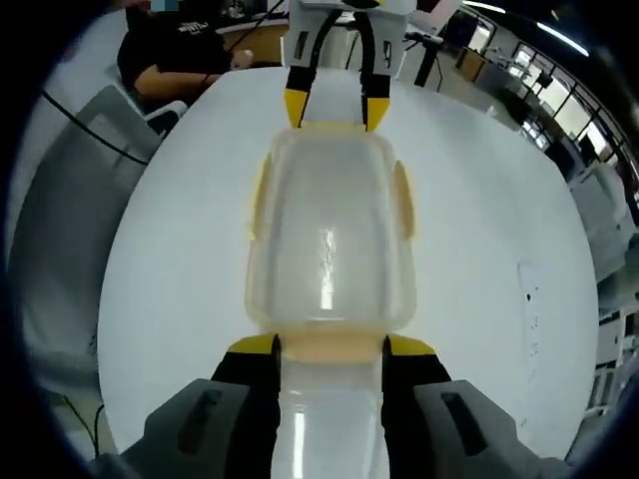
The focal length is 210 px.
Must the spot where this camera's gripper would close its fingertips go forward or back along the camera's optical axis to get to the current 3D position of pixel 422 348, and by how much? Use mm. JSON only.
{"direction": "back", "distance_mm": 44}

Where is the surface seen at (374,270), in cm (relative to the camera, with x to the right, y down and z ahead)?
(4.1, 2.4, 17.9)

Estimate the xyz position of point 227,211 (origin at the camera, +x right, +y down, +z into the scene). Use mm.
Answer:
(-107, -34, 204)

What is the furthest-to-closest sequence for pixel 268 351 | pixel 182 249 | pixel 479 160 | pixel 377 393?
pixel 479 160 > pixel 182 249 > pixel 377 393 > pixel 268 351

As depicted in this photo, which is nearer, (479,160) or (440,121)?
(479,160)

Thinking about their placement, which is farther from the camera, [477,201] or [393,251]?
[477,201]

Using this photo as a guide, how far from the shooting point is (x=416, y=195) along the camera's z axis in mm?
233

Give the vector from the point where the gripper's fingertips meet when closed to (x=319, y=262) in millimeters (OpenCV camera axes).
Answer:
(-19, -39, 49)

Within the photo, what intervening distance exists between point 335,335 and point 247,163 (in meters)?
0.22

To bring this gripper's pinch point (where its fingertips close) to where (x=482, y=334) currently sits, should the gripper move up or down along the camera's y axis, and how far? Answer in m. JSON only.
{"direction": "down", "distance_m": 0.048}

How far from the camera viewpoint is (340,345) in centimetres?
11.3

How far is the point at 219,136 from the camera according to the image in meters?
0.25

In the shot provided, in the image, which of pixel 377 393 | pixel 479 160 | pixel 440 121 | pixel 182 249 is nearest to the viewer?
pixel 377 393

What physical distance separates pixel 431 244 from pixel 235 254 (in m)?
0.20

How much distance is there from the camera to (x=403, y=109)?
1.036 feet

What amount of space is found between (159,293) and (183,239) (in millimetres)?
64

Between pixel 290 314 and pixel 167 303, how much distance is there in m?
0.13

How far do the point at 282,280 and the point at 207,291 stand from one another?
2.93 inches

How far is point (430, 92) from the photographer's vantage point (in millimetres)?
382

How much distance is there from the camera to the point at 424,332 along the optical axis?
0.568 ft

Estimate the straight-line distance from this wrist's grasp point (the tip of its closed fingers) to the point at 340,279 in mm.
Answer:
50

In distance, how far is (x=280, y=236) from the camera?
7.60 inches

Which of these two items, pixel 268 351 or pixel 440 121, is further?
pixel 440 121

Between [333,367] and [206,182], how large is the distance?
242 mm

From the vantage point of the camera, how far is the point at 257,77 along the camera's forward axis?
13.19 inches

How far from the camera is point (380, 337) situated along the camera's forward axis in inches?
4.47

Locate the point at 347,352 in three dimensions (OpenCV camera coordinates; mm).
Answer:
(12, 65, 113)
